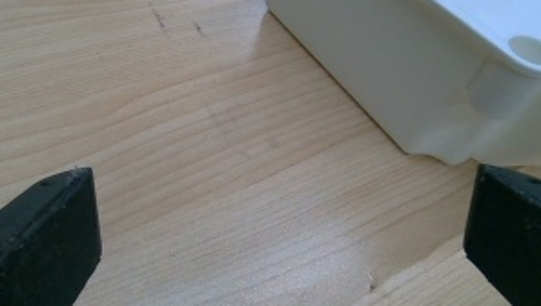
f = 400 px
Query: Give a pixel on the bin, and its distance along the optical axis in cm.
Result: (401,57), 17.9 cm
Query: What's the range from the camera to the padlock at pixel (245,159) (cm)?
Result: I don't see a padlock.
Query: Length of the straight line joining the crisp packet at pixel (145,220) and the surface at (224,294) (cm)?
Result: I don't see any crisp packet in this image.
